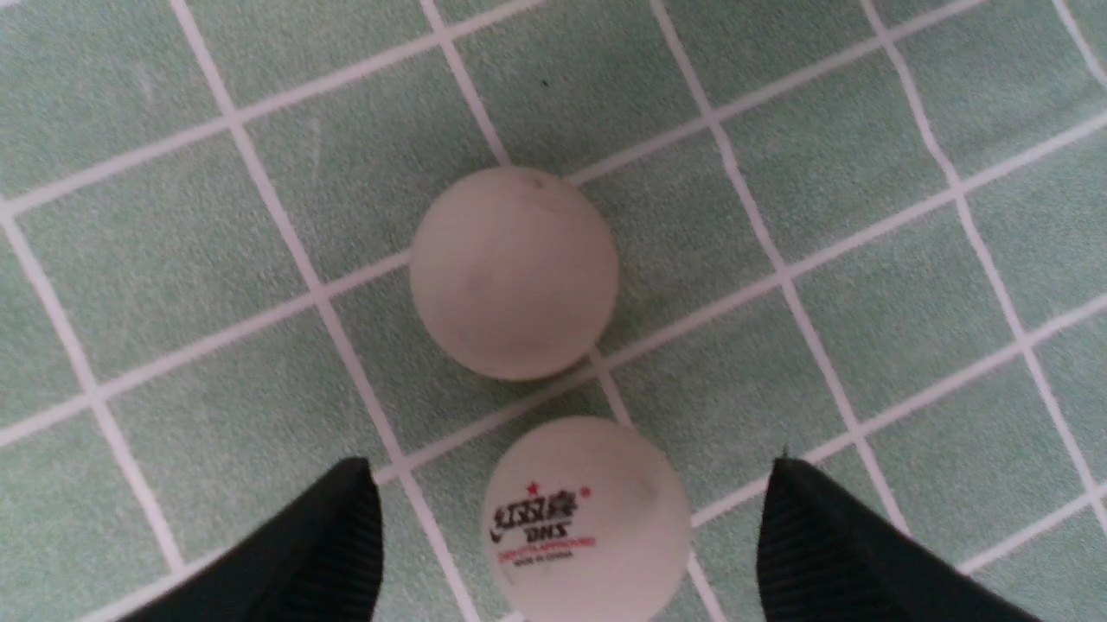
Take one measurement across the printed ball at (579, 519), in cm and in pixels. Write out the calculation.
Actual size ~ 3.8 cm
Endpoints: (482, 519), (690, 519)
Size in the image = 690 - 482 = 208 px
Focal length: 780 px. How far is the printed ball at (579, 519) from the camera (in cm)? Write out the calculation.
Distance from the camera = focal length * actual size / size in the image = 780 * 3.8 / 208 = 14.2 cm
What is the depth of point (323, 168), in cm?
17.0
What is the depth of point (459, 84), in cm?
17.7
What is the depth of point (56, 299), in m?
0.160
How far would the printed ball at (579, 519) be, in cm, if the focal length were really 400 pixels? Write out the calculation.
Distance from the camera = focal length * actual size / size in the image = 400 * 3.8 / 208 = 7.3 cm
